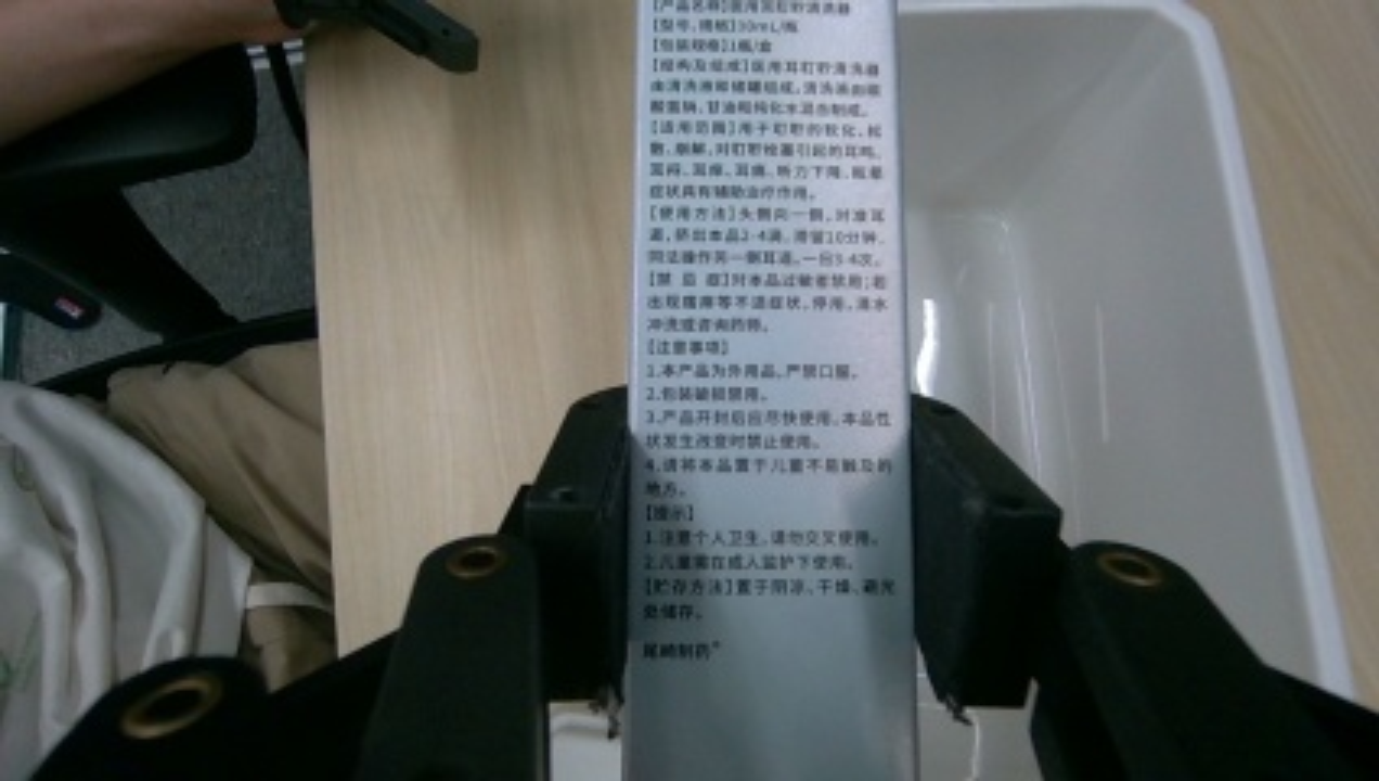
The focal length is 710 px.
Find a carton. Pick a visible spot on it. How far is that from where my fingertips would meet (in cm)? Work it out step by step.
Where the fingertips would meet: at (744, 431), depth ≈ 11.2 cm
Carton: at (759, 294), depth ≈ 9.0 cm
Ahead = object depth - fingertip depth = 9.0 - 11.2 = -2.2 cm
Right of the fingertips ≈ 0.0 cm
Down from the fingertips ≈ -1.9 cm
Straight-line distance = √(ahead² + right² + down²) = √((-2.2)² + 0.0² + (-1.9)²) = 2.9 cm
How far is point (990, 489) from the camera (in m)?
0.072
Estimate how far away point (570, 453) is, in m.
0.082
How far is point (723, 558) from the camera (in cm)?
8.5
